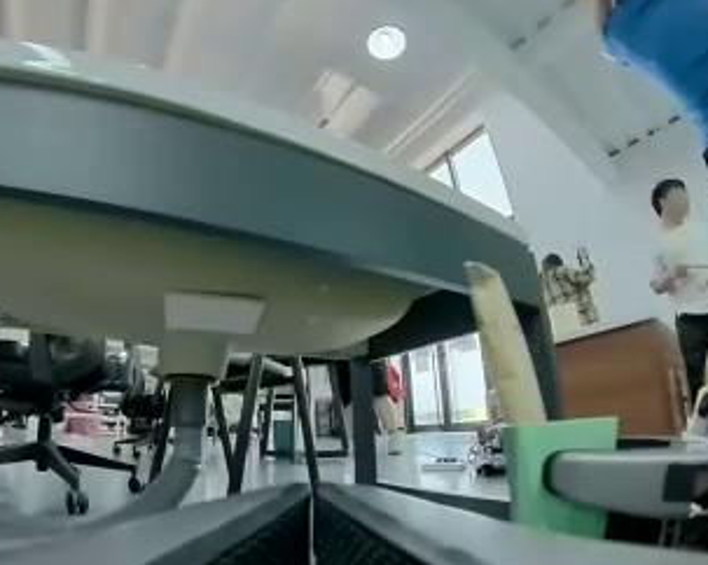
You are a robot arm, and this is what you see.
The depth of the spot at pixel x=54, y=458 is 0.73 m.
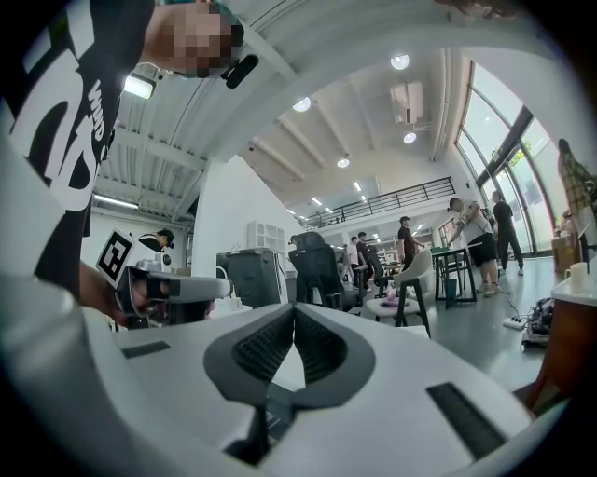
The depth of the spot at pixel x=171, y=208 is 3.15 m.
